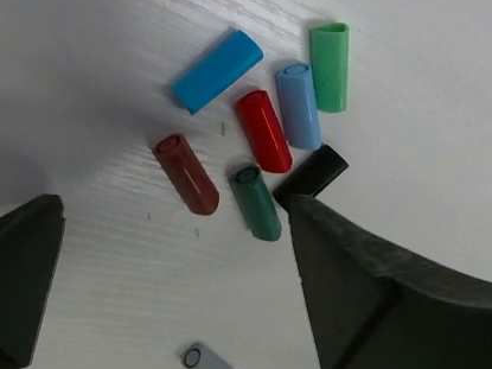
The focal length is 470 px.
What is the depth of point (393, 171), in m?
0.201
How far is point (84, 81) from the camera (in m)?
0.142
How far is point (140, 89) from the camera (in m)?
0.148
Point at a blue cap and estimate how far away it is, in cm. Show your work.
Position in the image: (238, 51)
Edge pixels: (180, 102), (253, 40)
Size in pixels = √((253 - 180)² + (102 - 40)²) = 96 px
Physical size ≈ 3.0 cm
Distance from the camera = focal length · physical size / size in pixels = 470 · 3.0 / 96 = 14.7 cm
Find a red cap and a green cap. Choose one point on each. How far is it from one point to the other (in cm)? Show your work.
Red cap: at (256, 115), depth ≈ 16.0 cm
Green cap: at (251, 192), depth ≈ 17.2 cm
Offset across the image ≈ 2.8 cm
Depth offset = 17.2 - 16.0 = 1.2 cm
Distance = √(offset across the image² + depth offset²) = √(2.8² + 1.2²) = 3.0 cm
